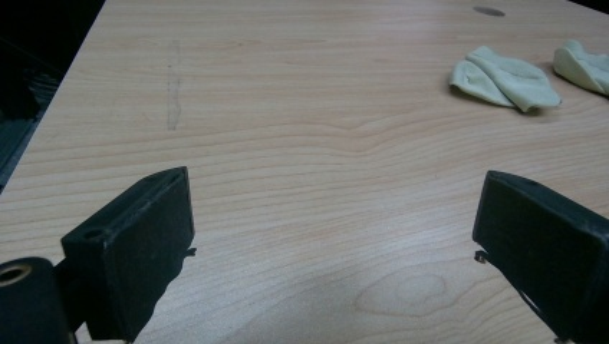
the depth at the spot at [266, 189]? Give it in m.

Approximately 0.177 meters.

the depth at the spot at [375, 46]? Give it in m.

Approximately 0.349 meters.

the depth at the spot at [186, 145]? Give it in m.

Approximately 0.200 meters.

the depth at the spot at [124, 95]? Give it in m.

Approximately 0.238 meters.

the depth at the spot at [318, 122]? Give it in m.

Approximately 0.228 meters.

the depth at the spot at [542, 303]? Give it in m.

Approximately 0.069 meters.

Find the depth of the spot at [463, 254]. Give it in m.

Approximately 0.152 meters.

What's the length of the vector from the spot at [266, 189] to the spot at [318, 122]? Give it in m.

Approximately 0.076 meters.

